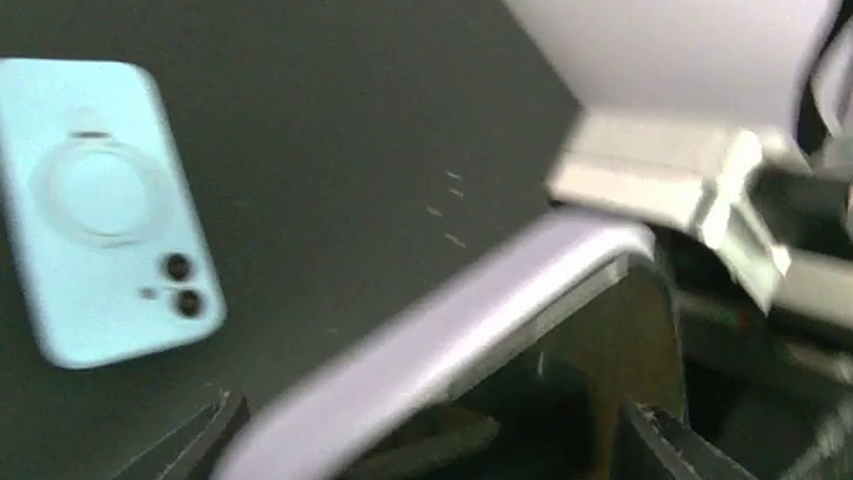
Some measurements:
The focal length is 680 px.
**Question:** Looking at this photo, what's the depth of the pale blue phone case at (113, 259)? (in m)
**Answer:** 0.301 m

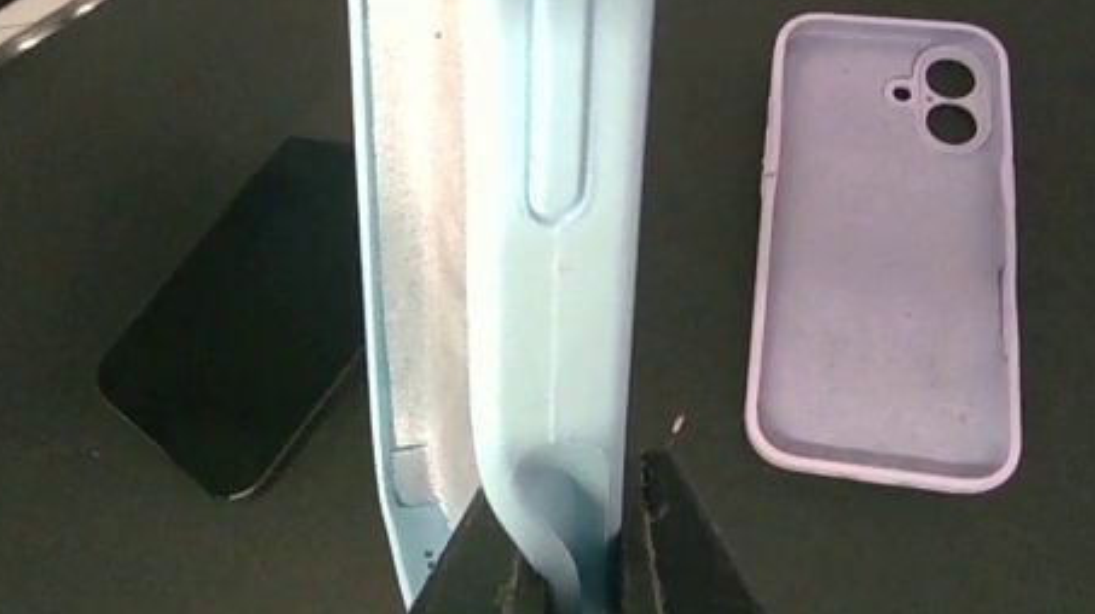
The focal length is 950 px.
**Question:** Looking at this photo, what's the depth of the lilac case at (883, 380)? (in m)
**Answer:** 0.279 m

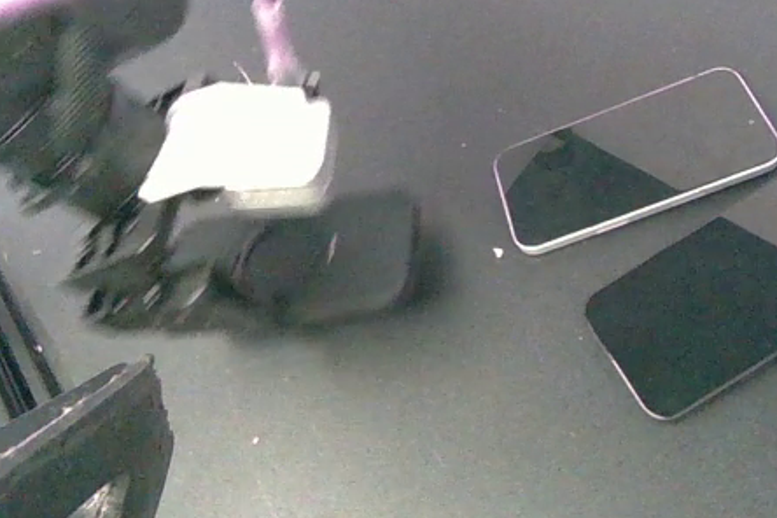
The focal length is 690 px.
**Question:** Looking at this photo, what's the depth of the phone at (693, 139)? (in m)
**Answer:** 0.369 m

